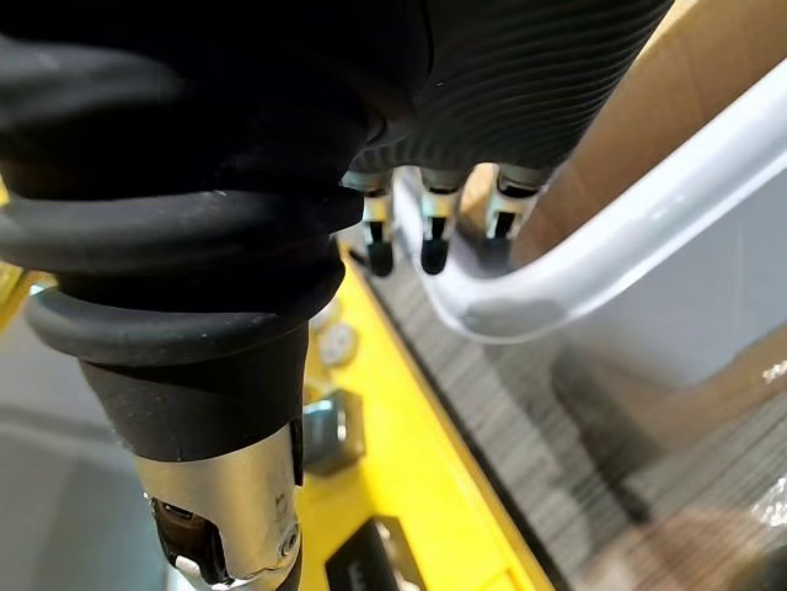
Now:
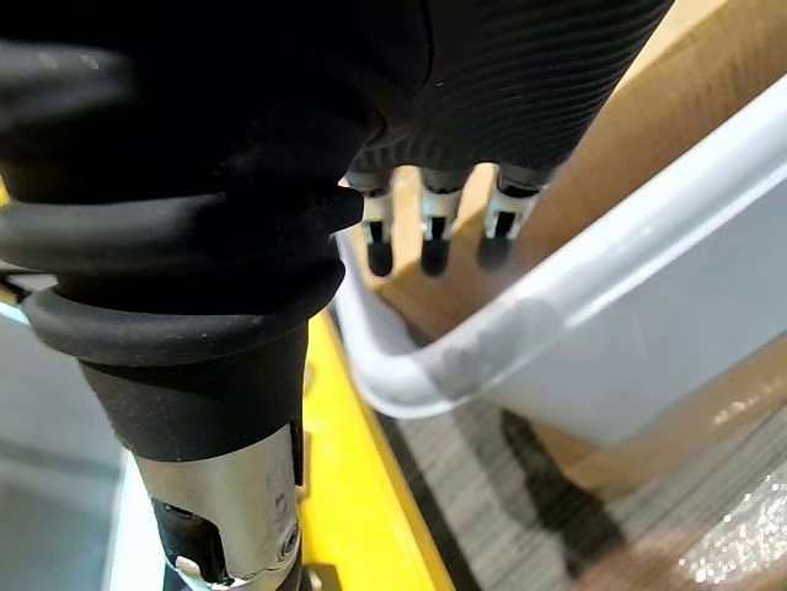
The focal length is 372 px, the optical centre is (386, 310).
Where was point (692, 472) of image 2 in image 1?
[765, 417]
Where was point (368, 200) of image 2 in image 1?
on the gripper
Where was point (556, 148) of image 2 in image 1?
on the gripper
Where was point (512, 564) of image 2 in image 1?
[571, 516]
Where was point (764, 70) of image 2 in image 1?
out of view
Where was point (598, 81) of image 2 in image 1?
on the gripper
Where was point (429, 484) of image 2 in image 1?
[481, 442]
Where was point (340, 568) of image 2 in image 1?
[403, 520]
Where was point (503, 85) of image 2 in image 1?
on the gripper
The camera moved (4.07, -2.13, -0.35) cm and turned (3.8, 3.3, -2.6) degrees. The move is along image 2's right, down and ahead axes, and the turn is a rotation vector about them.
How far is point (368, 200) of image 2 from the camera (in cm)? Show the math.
In image 1: it moves with the camera, so can't triangulate
Depth by eye ≈ 11.8 cm
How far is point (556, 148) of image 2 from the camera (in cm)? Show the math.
In image 1: it moves with the camera, so can't triangulate
Depth by eye ≈ 8.3 cm
